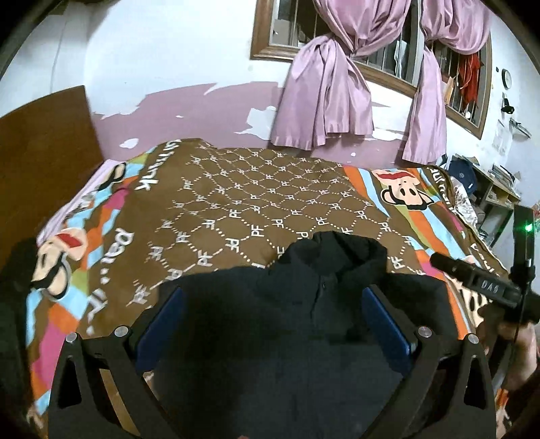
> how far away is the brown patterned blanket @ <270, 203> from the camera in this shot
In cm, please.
56.9 cm
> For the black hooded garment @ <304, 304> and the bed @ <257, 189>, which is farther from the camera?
the bed
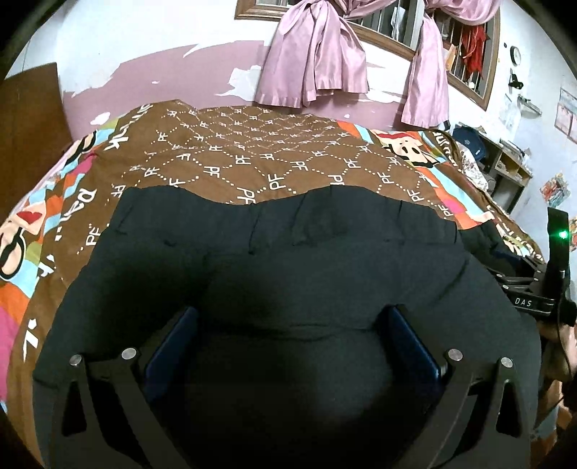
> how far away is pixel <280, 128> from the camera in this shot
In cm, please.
62.8 cm
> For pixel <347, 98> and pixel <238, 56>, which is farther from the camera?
pixel <347, 98>
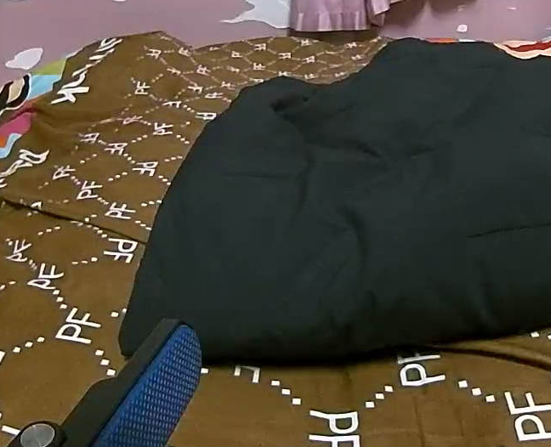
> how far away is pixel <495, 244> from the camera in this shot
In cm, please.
25.4 cm
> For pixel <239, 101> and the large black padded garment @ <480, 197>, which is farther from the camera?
pixel <239, 101>
